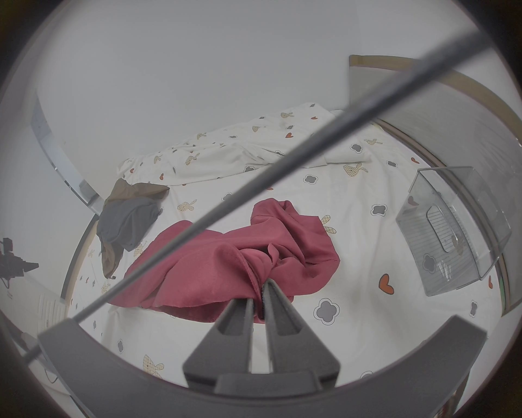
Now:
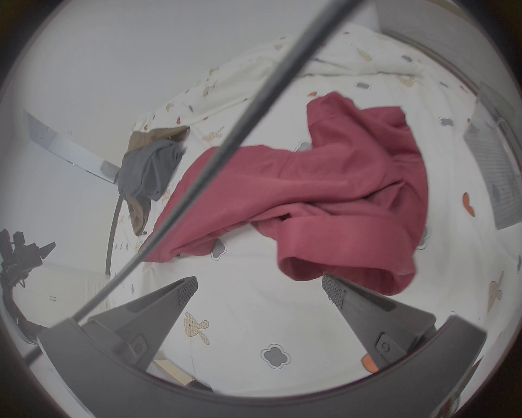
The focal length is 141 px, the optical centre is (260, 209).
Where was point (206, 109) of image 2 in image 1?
[186, 176]
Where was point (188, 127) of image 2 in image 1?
[168, 188]
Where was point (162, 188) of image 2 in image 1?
[135, 241]
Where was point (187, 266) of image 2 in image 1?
[149, 317]
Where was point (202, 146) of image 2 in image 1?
[175, 214]
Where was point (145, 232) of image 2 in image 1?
[114, 277]
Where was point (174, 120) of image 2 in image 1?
[158, 175]
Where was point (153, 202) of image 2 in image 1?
[126, 251]
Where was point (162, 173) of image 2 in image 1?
[138, 228]
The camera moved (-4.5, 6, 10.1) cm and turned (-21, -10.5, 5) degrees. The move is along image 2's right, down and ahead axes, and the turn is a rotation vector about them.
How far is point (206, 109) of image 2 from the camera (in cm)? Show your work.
In image 1: (186, 176)
Lens distortion: too large to triangulate
Estimated depth: about 49.9 cm
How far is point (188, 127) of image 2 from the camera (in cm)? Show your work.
In image 1: (168, 188)
Lens distortion: too large to triangulate
Estimated depth: about 52.3 cm
